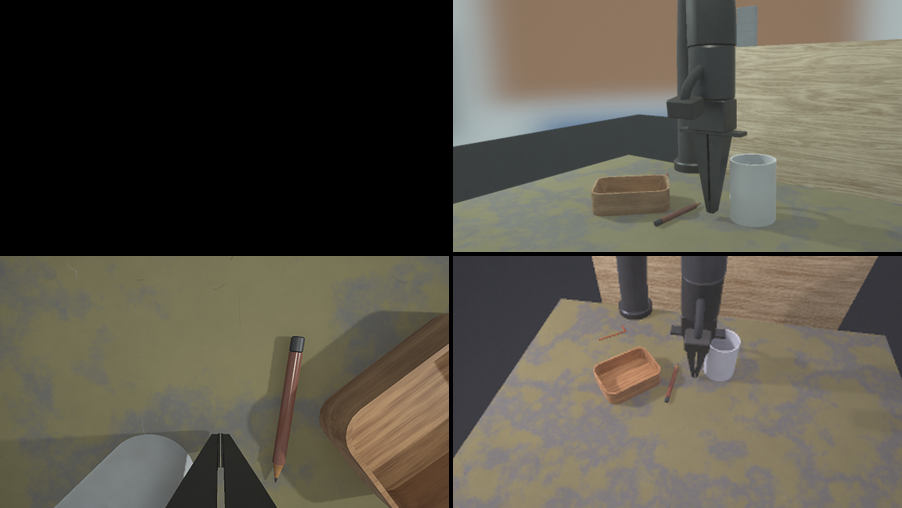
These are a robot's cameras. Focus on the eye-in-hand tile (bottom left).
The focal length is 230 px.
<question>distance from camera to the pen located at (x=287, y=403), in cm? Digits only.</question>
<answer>15.8</answer>
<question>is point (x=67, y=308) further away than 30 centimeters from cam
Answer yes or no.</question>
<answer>no</answer>
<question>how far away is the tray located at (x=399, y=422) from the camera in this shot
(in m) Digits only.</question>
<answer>0.168</answer>
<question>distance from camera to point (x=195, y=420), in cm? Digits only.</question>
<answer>16.7</answer>
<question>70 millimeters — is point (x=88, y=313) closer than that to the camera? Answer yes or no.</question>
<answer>no</answer>
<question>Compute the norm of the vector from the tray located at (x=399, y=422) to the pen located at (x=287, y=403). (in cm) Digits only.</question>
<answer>8.6</answer>
